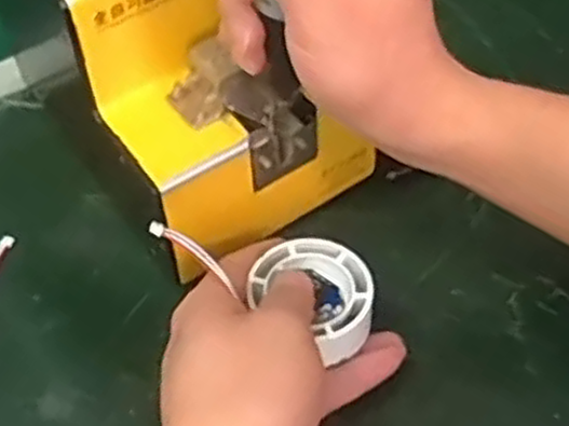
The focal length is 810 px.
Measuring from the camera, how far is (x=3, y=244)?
0.412 metres

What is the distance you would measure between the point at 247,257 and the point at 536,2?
30.2 cm

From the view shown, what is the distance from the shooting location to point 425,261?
1.316 ft

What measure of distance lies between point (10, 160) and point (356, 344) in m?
0.227

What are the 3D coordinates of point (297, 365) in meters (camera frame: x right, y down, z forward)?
(0.004, 0.052, 0.282)

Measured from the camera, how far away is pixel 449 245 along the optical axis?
405 mm

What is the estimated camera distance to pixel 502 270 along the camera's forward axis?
40.0cm

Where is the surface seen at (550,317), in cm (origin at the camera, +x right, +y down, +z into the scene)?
(12.4, 4.9, 38.2)

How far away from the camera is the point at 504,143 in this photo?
30.7cm

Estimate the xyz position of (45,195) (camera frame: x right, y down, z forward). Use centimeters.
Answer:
(-13.0, -1.0, 44.1)

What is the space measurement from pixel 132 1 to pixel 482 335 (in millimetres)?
217

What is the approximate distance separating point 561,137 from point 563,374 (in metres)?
0.120

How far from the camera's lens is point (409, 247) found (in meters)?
0.405

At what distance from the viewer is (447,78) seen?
0.305 metres

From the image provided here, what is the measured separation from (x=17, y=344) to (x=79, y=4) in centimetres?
16.1

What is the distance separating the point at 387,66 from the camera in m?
0.289

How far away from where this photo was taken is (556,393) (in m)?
0.360

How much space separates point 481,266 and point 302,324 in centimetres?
13.9
